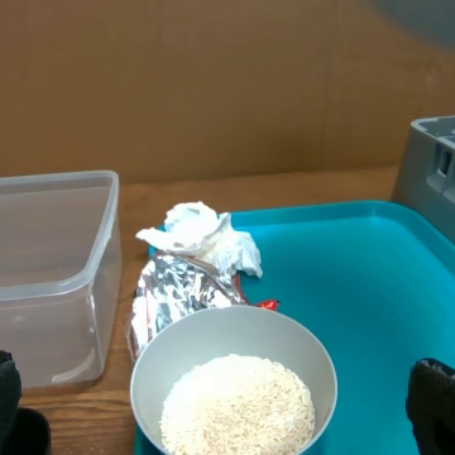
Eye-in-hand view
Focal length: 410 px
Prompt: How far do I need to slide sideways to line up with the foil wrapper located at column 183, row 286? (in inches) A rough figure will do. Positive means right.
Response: -1

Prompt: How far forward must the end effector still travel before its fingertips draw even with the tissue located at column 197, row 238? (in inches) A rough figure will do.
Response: 11

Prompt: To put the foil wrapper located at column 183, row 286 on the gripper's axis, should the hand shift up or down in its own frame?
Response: down

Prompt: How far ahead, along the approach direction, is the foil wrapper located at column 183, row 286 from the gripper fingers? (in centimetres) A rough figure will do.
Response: 20

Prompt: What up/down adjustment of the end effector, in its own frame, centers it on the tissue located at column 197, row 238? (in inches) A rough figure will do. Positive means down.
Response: 4

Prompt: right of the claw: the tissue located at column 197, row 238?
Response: nope

